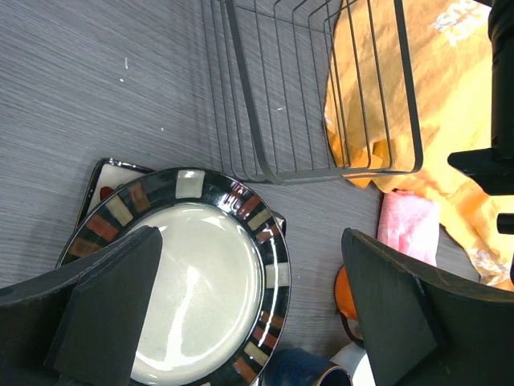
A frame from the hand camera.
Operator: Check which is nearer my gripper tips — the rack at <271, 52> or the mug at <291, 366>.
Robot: mug
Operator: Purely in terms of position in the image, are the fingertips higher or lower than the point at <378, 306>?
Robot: higher
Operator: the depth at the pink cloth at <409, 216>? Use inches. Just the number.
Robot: 19.9
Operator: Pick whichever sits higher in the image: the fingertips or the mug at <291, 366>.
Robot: the fingertips
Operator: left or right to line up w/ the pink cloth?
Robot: right
